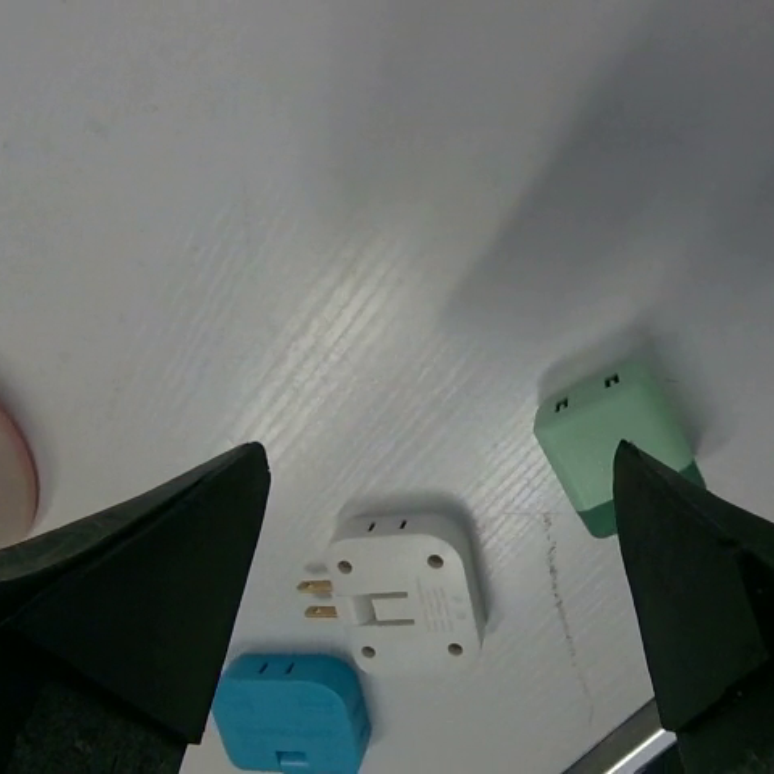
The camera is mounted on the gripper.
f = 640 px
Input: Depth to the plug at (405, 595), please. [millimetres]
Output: 241 millimetres
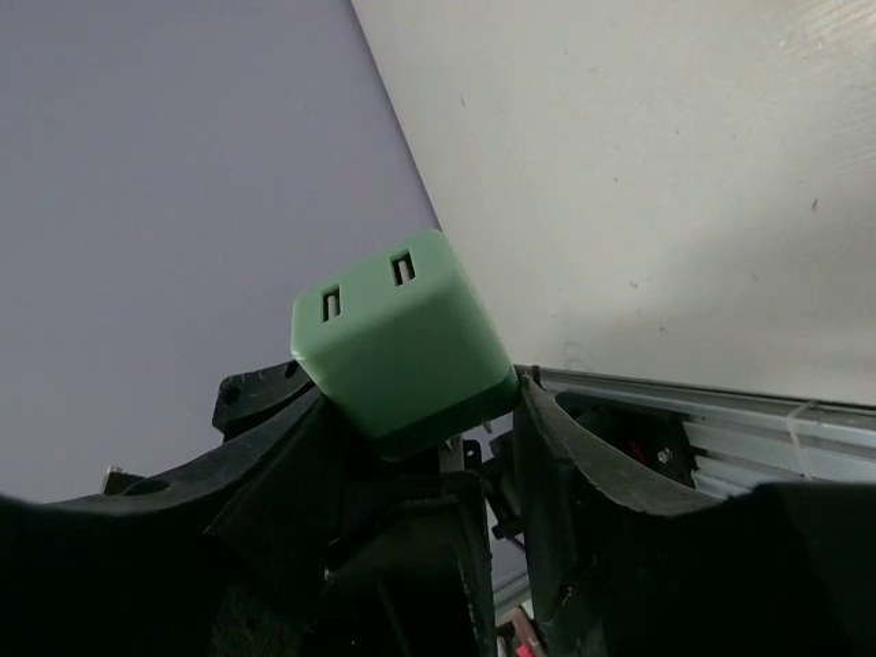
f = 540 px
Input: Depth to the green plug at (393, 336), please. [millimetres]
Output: 113 millimetres
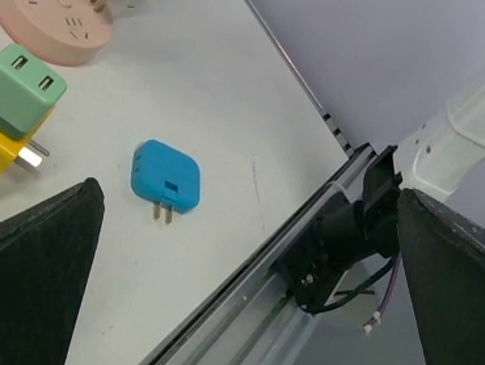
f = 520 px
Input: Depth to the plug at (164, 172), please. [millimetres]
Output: 458 millimetres
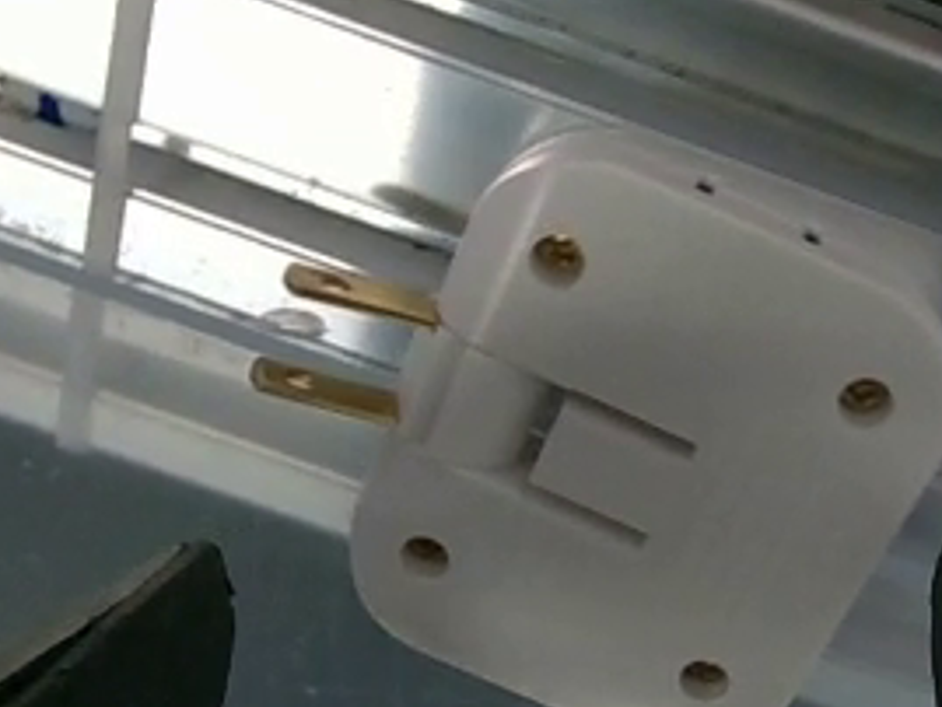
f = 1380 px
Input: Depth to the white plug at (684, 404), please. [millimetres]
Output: 149 millimetres
